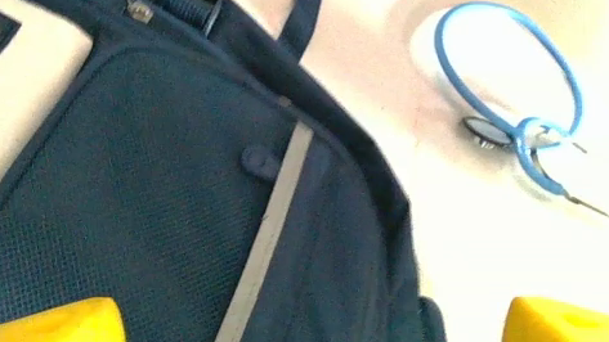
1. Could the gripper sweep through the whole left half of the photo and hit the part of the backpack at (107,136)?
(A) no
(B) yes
(B)
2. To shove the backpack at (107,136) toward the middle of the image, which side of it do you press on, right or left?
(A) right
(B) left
(B)
